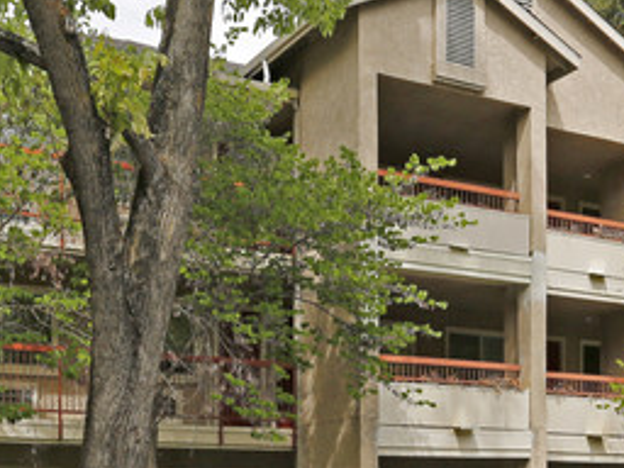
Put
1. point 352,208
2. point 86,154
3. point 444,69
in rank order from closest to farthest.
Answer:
point 86,154, point 352,208, point 444,69

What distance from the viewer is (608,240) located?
27717mm

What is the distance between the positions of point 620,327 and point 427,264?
6.92 m

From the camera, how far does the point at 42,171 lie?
18.6 m

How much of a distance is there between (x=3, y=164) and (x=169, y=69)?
24.4 ft

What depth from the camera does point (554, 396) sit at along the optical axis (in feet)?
85.2

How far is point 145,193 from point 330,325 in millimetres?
12630

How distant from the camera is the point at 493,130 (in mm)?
27533

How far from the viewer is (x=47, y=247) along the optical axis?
775 inches

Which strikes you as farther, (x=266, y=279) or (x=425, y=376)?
(x=425, y=376)

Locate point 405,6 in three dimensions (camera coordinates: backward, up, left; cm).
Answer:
(-2452, 423, -175)

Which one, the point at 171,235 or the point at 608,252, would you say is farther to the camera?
the point at 608,252

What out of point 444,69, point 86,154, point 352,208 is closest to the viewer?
point 86,154

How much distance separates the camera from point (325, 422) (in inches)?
941

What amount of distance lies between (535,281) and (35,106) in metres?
11.6

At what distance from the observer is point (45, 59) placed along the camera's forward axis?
1050 cm

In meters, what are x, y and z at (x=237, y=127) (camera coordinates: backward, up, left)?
(-19.34, 1.55, 1.08)

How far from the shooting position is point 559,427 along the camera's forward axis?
2591 cm

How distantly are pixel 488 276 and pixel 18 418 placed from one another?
9.88m

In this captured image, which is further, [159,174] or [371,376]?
[371,376]

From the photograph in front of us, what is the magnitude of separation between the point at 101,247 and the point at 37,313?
968cm

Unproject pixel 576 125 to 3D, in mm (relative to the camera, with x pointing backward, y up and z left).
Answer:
(-27660, 2291, -5602)

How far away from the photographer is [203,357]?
19.9m
